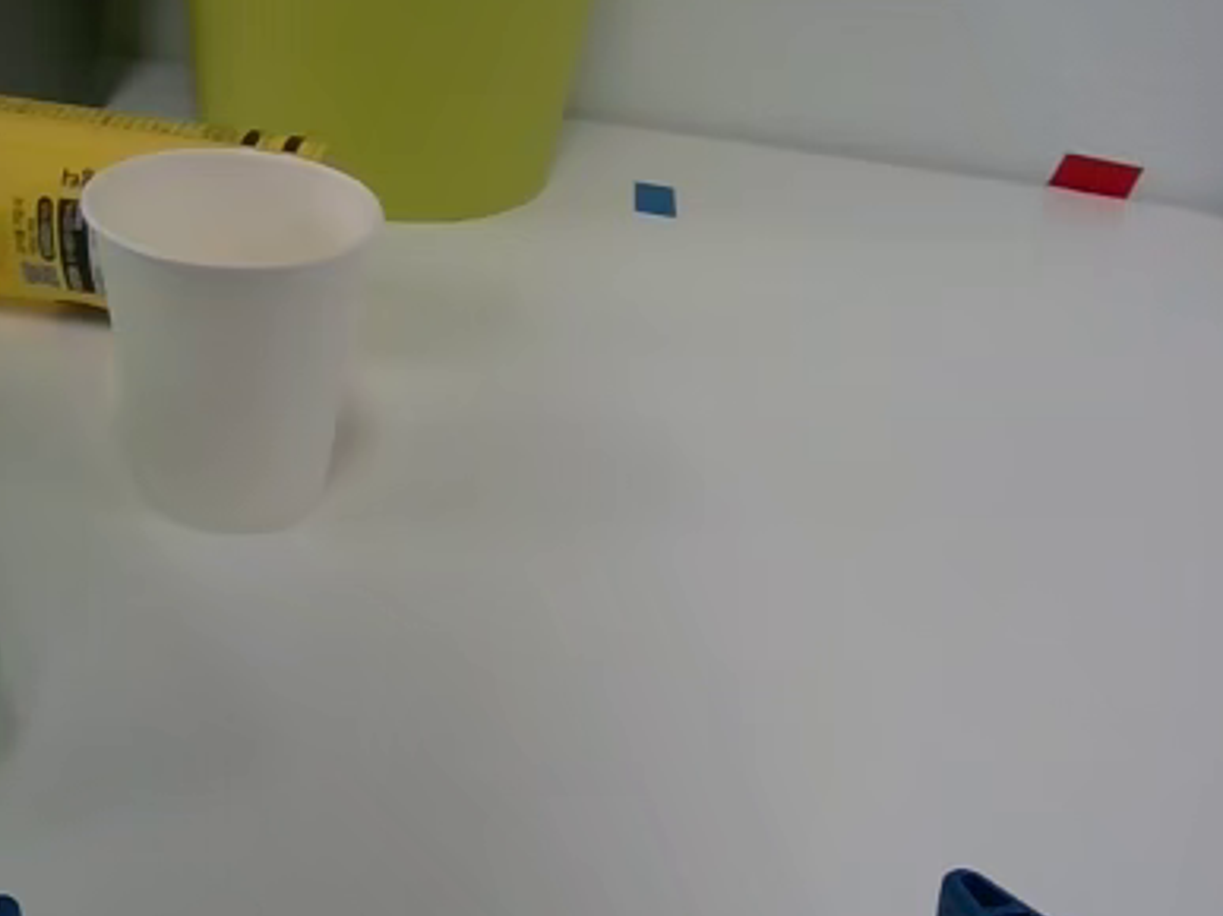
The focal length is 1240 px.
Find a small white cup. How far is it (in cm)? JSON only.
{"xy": [232, 311], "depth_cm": 28.1}
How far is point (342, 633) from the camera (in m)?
0.31
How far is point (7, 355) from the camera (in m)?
0.39
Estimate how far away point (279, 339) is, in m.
0.29
